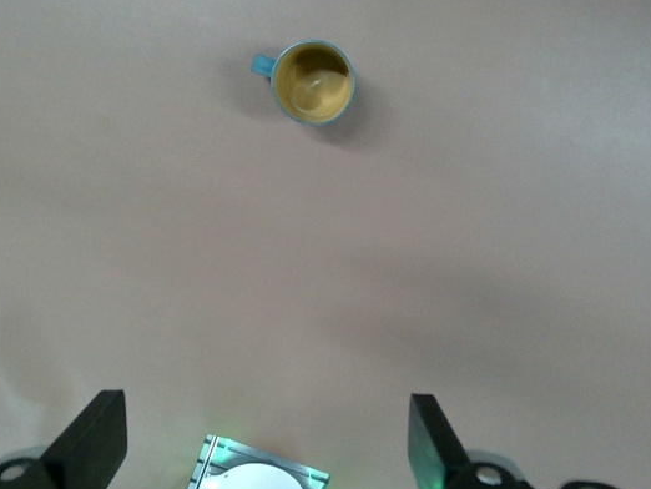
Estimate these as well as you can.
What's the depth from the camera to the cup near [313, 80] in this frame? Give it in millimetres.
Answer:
About 559 mm.
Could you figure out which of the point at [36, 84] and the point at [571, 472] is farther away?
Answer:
The point at [571, 472] sits farther back.
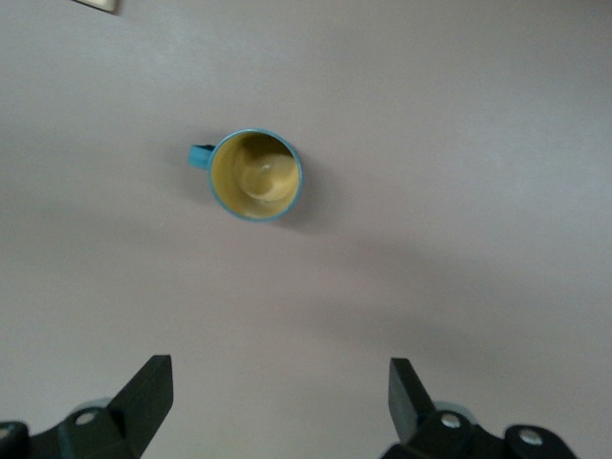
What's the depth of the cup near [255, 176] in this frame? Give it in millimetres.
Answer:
About 420 mm.
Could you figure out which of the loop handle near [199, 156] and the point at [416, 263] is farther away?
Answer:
The point at [416, 263] sits farther back.
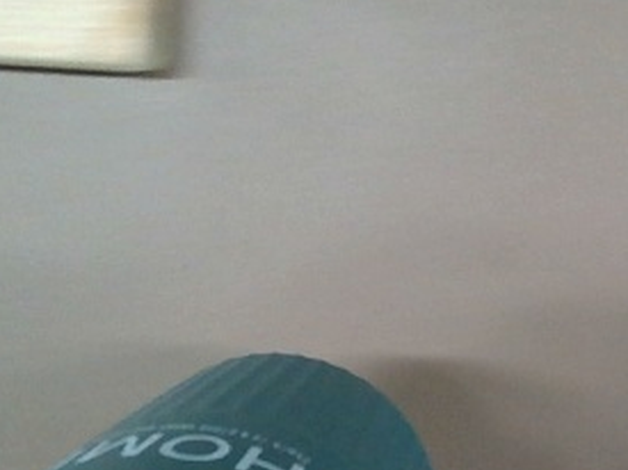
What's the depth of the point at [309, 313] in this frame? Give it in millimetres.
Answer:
About 279 mm.
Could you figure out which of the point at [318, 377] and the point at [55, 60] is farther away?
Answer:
The point at [55, 60] sits farther back.
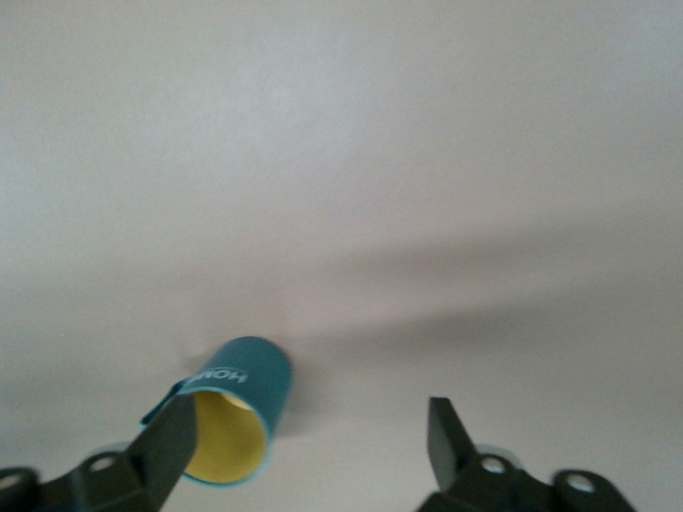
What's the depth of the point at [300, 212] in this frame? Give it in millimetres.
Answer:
About 350 mm.
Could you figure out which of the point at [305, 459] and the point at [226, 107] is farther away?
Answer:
The point at [305, 459] sits farther back.
